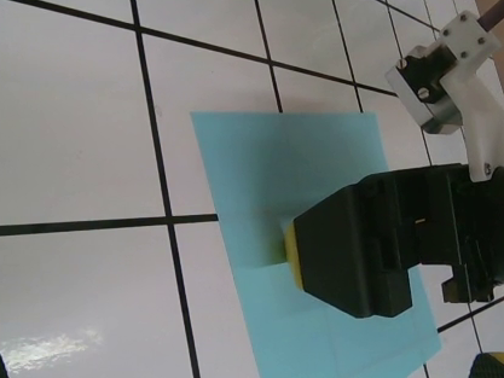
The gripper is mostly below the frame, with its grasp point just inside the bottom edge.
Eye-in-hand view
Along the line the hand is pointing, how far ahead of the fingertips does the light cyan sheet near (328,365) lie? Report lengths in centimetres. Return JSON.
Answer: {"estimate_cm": 13.4}
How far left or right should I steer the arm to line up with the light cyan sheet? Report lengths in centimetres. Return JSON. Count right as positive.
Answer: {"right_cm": 5.3}
